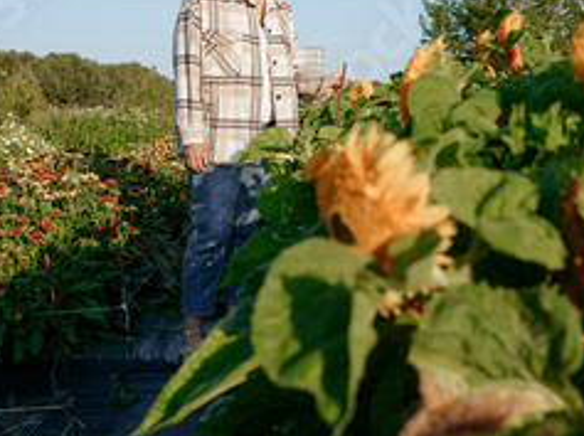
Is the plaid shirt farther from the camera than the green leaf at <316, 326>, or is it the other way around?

The plaid shirt

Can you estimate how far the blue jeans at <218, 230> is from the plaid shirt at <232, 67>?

0.59 m

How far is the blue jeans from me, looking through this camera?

3.06 m

